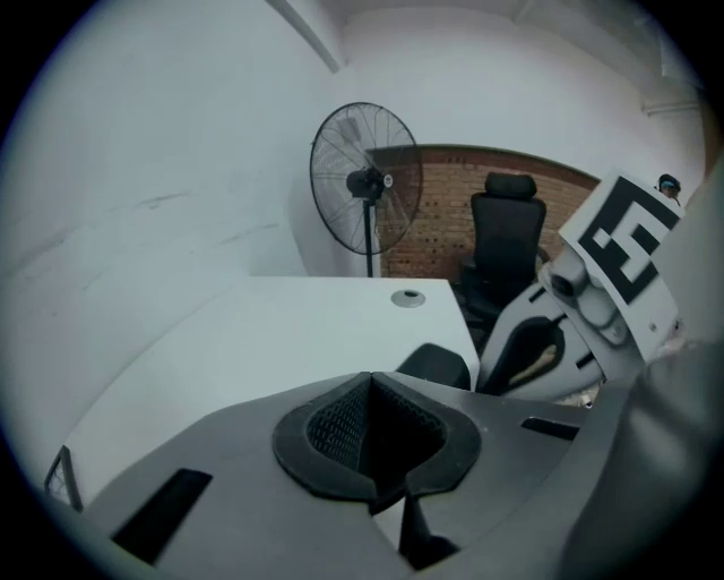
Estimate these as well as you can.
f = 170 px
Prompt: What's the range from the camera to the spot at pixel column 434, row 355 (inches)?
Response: around 5.6 in

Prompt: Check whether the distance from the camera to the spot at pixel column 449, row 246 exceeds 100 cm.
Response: yes

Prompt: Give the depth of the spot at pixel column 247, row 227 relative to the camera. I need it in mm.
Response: around 485 mm

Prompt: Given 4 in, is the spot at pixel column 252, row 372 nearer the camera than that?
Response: no

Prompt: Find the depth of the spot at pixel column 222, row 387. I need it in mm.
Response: around 166 mm

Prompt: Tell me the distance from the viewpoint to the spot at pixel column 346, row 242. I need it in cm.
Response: around 80.3 cm

